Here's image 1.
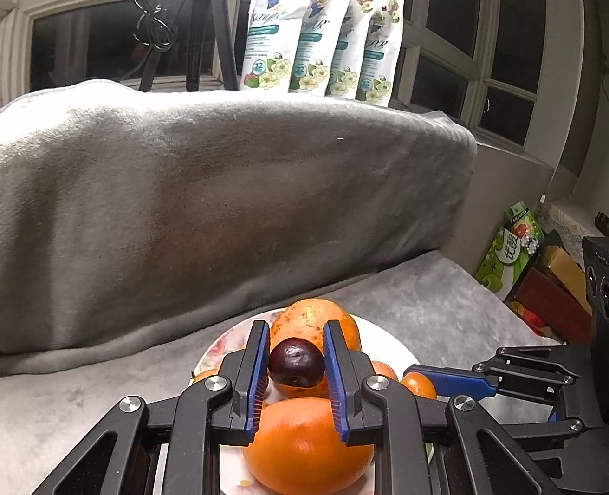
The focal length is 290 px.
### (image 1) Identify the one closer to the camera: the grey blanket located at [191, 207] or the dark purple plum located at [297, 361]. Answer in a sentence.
Weighing the grey blanket located at [191, 207] against the dark purple plum located at [297, 361] for camera distance, the nearer is the dark purple plum.

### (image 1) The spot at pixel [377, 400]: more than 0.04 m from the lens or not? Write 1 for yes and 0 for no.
1

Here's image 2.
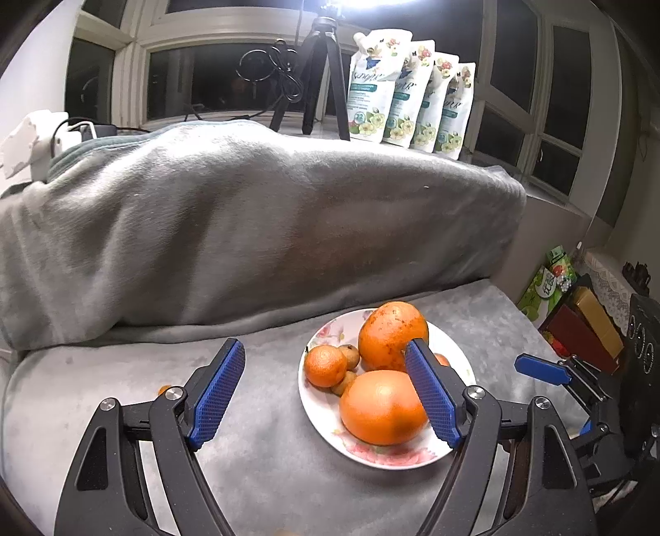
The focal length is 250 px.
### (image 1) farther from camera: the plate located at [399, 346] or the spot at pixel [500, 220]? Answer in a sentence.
Out of the plate located at [399, 346] and the spot at pixel [500, 220], the one further from the camera is the spot at pixel [500, 220].

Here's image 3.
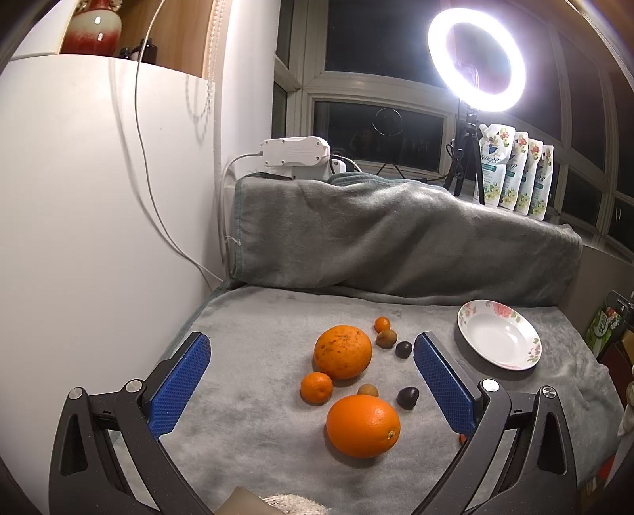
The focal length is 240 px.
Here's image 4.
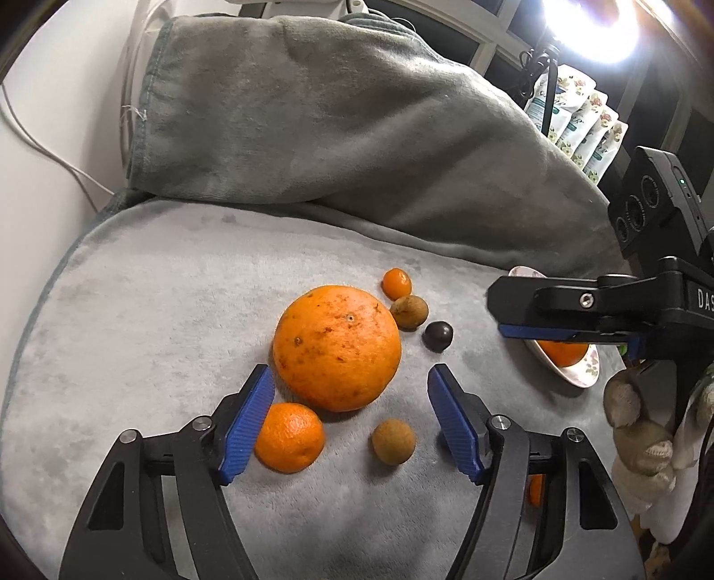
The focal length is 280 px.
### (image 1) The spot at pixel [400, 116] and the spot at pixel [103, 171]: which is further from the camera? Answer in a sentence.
Out of the spot at pixel [400, 116] and the spot at pixel [103, 171], the one further from the camera is the spot at pixel [400, 116].

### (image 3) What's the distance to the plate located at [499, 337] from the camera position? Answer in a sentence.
From where the picture was taken, the plate located at [499, 337] is about 0.322 m away.

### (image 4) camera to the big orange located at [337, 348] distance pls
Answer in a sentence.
The big orange located at [337, 348] has a depth from the camera of 0.130 m.

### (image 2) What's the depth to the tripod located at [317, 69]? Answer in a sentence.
The camera sees the tripod located at [317, 69] at a depth of 0.228 m.

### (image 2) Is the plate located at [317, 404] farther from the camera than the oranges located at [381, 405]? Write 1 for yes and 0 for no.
1

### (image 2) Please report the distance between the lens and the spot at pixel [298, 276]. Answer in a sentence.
Relative to the camera, the spot at pixel [298, 276] sits at a depth of 0.262 m.

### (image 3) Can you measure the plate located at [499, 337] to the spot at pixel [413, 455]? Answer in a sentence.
The 3D distance between the plate located at [499, 337] and the spot at pixel [413, 455] comes to 0.276 m.

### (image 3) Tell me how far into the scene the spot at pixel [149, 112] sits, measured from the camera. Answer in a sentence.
The camera sees the spot at pixel [149, 112] at a depth of 0.204 m.

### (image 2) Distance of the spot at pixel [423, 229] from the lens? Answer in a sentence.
Relative to the camera, the spot at pixel [423, 229] sits at a depth of 0.291 m.

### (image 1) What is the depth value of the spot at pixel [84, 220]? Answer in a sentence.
The range from the camera to the spot at pixel [84, 220] is 0.144 m.

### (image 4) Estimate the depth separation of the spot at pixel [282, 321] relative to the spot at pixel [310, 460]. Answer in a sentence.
The camera's distance to the spot at pixel [282, 321] is greater than its distance to the spot at pixel [310, 460] by 0.029 m.

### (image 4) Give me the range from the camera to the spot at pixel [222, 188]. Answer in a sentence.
The z-distance from the camera to the spot at pixel [222, 188] is 0.231 m.

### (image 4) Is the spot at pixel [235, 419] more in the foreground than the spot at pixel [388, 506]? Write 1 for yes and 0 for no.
1

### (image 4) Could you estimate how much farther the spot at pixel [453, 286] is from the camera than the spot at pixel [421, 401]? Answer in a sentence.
The camera's distance to the spot at pixel [453, 286] is greater than its distance to the spot at pixel [421, 401] by 0.102 m.

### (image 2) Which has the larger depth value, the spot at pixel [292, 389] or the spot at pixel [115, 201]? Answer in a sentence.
When the spot at pixel [292, 389] and the spot at pixel [115, 201] are compared by camera distance, the farther is the spot at pixel [292, 389].

